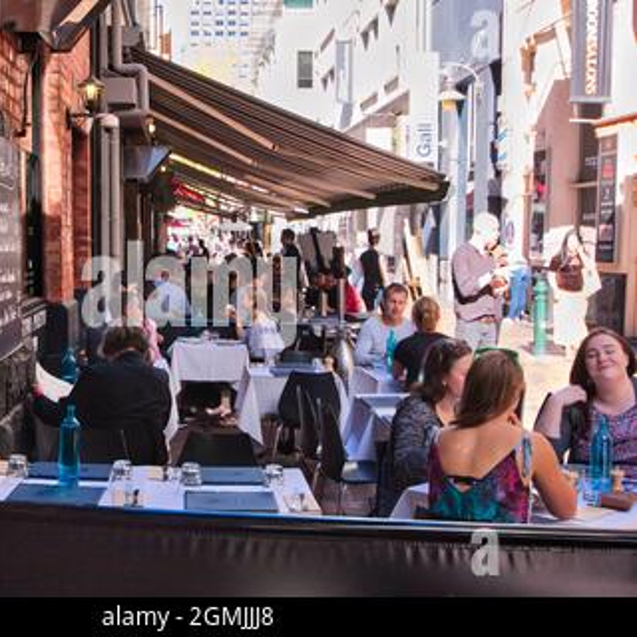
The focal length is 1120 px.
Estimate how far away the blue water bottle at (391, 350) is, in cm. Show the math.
Endpoints: (394, 329), (387, 368)
True size ≈ 31.1 cm
Apparent size = √((394 − 387)² + (368 − 329)²) = 40 px
Distance = focal length × true size / apparent size = 1120 × 31.1 / 40 = 870.8 cm
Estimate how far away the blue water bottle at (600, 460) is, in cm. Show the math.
Endpoints: (599, 416), (601, 495)
True size ≈ 35.6 cm
Apparent size = √((601 − 599)² + (495 − 416)²) = 79 px
Distance = focal length × true size / apparent size = 1120 × 35.6 / 79 = 504.7 cm
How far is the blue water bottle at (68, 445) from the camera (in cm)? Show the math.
Endpoints: (69, 404), (68, 485)
True size ≈ 35.5 cm
Apparent size = √((69 − 68)² + (485 − 404)²) = 81 px
Distance = focal length × true size / apparent size = 1120 × 35.5 / 81 = 490.9 cm
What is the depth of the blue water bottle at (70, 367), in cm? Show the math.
Endpoints: (72, 348), (67, 382)
True size ≈ 24.0 cm
Apparent size = √((72 − 67)² + (382 − 348)²) = 34 px
Distance = focal length × true size / apparent size = 1120 × 24.0 / 34 = 790.6 cm
